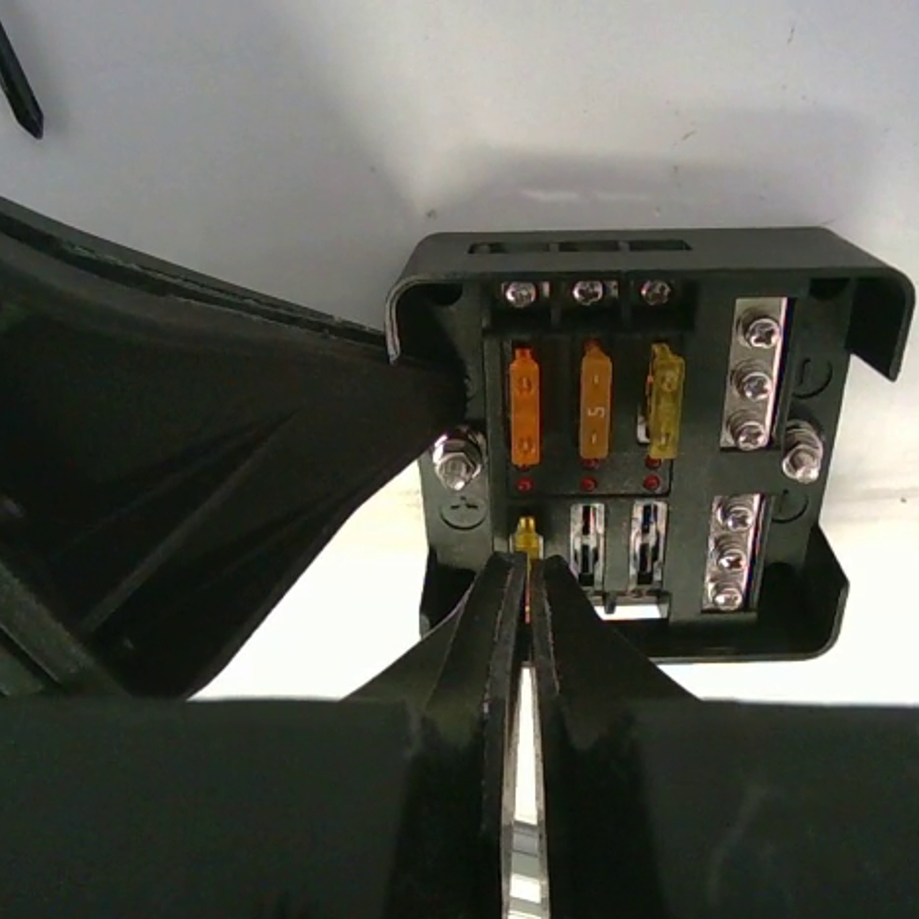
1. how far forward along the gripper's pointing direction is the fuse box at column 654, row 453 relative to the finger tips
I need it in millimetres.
17 millimetres.
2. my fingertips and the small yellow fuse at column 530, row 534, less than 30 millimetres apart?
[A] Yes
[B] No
A
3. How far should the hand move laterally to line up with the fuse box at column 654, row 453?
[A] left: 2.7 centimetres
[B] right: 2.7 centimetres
B
